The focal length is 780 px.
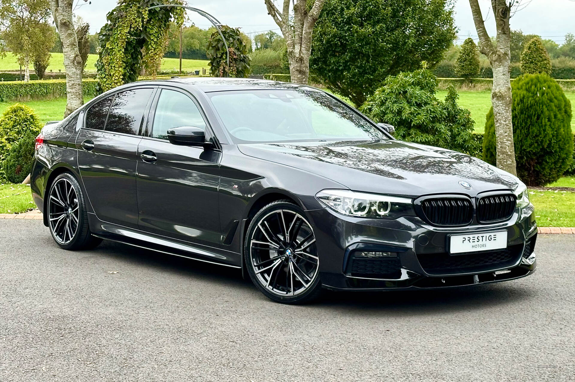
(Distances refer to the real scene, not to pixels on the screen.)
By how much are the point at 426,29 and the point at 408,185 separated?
3659 centimetres

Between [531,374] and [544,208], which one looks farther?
[544,208]

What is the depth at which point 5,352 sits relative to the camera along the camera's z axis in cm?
482

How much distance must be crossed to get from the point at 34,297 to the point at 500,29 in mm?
9495

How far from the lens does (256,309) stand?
5.81 meters

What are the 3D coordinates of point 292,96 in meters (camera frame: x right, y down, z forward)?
(0.05, -0.89, 7.34)

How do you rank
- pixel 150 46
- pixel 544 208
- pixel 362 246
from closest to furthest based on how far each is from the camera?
pixel 362 246, pixel 544 208, pixel 150 46

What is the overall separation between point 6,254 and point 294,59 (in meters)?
8.46

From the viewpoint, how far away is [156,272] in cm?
721

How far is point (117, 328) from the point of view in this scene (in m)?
5.31

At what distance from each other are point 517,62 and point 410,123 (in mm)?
70195

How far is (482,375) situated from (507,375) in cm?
14

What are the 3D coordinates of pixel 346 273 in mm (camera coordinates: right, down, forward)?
(411, 580, 5445)

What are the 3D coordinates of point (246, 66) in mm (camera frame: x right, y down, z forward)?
(-926, -2794, 17453)

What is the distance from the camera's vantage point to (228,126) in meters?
6.59

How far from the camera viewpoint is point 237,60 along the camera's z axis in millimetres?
17297

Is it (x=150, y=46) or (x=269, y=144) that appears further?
(x=150, y=46)

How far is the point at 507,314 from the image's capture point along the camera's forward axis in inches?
221

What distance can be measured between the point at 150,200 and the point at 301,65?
28.7ft

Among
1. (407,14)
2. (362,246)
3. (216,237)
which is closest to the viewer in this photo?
(362,246)

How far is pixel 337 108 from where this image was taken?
7.62m

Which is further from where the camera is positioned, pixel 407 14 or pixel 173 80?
pixel 407 14

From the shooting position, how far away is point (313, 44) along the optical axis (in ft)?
125
